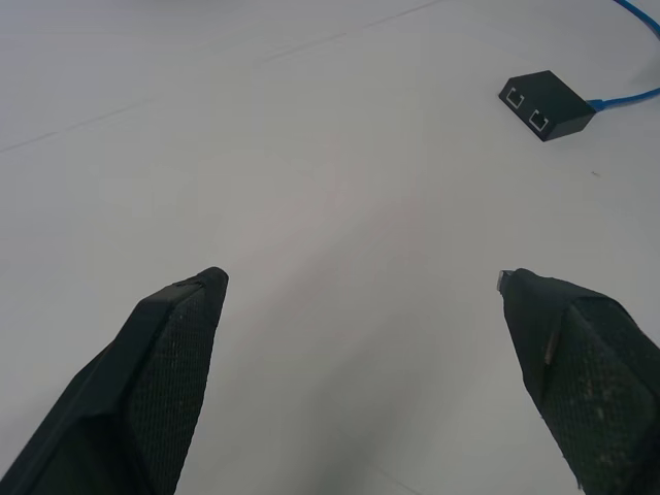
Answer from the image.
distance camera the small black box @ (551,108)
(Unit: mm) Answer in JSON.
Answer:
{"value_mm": 310}
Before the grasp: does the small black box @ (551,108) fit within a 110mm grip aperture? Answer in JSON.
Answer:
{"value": true}
